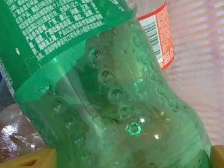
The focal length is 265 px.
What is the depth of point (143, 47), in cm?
9.7
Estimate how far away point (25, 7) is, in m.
0.089
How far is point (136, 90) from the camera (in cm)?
8.9
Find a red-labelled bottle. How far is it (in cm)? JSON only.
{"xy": [164, 37], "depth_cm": 17.1}
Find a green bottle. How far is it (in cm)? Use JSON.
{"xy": [99, 98], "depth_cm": 8.6}
